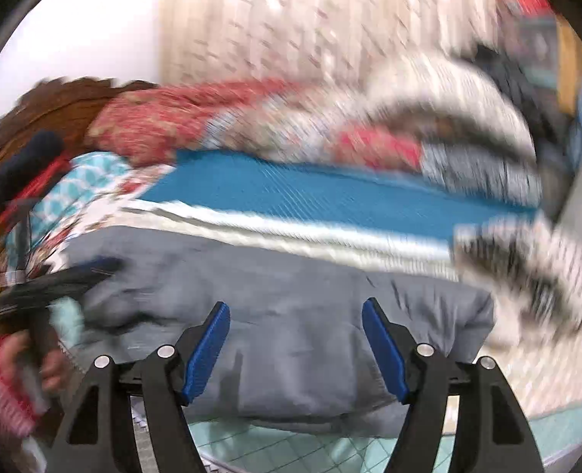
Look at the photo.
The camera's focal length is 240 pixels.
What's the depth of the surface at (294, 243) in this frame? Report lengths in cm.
About 41.0 cm.

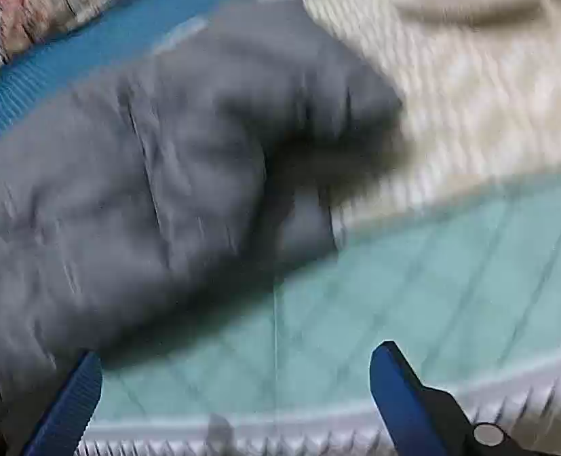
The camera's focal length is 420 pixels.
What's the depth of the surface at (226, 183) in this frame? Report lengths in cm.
About 15.7 cm.

